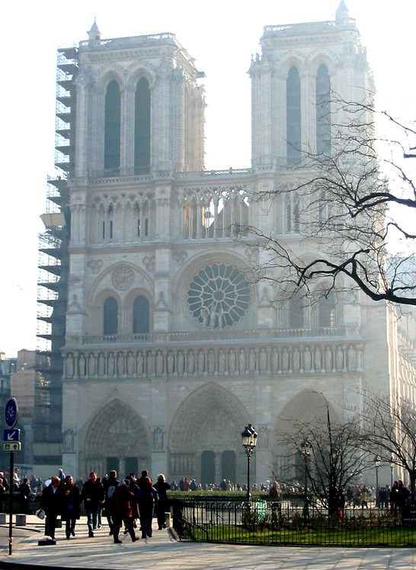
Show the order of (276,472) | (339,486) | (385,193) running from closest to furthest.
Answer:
(385,193) < (339,486) < (276,472)

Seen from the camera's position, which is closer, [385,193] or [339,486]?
[385,193]

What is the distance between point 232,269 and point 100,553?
36132mm

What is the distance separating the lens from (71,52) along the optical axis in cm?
6431

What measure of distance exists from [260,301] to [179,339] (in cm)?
432

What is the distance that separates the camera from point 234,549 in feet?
61.8

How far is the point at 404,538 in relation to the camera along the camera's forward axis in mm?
19958

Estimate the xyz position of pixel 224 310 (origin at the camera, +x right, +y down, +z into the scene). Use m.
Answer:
(0.81, 1.24, 53.83)

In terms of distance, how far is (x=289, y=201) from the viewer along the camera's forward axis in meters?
53.2

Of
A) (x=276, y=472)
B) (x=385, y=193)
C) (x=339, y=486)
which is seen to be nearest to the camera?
(x=385, y=193)

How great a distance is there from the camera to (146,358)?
173ft

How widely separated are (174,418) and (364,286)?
33303 millimetres

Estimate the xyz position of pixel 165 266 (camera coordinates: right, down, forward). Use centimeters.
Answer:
(-206, -89, 5342)

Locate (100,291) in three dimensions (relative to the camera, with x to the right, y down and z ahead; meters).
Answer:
(-5.41, 0.31, 54.98)

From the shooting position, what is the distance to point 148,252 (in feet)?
178

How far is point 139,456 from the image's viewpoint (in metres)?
53.4

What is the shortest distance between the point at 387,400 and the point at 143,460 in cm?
1234

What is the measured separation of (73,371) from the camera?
5361 centimetres

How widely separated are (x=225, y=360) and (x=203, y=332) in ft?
6.11

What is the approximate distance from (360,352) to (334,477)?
25306mm

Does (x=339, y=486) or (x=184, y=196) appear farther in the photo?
(x=184, y=196)

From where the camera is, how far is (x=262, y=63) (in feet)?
180

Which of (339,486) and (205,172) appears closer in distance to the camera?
(339,486)
